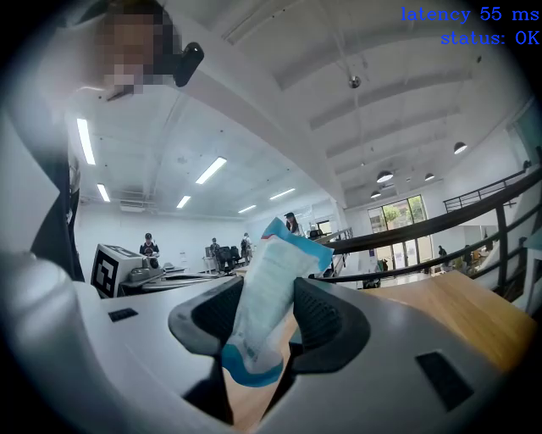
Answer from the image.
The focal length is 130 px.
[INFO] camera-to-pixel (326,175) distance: 3.4 metres.
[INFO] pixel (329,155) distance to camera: 4.1 metres.
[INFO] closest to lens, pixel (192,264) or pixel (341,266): Pixel (341,266).
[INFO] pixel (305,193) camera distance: 6.2 metres.
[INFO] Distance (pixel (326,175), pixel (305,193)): 2.8 metres.
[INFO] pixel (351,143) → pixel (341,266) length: 4.0 metres.
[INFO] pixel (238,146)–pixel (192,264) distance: 5.6 metres.
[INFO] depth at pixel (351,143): 3.7 metres.
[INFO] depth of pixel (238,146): 3.4 metres.
